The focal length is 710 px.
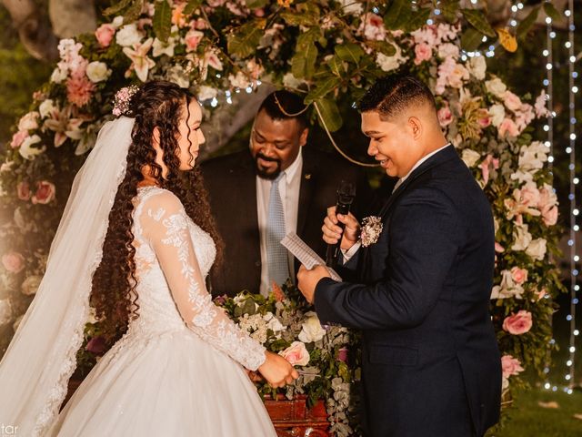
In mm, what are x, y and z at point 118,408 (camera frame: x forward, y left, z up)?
(2562, 618, -680)

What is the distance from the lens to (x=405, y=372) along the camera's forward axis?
269 centimetres

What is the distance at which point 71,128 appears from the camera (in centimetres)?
419

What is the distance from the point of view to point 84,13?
5074 mm

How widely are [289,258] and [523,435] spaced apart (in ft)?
8.54

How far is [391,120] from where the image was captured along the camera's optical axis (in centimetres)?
282

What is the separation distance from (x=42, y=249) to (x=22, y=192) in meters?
0.36

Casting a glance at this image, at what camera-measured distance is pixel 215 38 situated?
13.6ft

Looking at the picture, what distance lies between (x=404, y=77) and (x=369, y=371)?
117 cm

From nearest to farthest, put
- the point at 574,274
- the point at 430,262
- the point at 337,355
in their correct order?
the point at 430,262, the point at 337,355, the point at 574,274

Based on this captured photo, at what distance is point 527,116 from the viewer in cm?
411

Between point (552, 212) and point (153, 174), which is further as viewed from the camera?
point (552, 212)

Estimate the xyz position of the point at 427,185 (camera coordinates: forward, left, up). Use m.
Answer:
(2.64, -0.51, 0.12)

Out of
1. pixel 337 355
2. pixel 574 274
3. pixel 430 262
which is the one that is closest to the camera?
pixel 430 262

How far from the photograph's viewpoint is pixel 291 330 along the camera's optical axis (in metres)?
3.72

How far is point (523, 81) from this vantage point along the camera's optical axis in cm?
850

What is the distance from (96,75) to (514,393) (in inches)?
119

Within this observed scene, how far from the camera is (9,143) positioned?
4461mm

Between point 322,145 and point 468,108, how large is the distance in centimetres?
86

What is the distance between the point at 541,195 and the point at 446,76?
866 mm

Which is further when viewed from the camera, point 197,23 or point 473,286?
point 197,23

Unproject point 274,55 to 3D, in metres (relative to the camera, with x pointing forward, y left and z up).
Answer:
(4.16, 0.10, 0.95)

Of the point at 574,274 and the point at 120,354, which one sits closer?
the point at 120,354
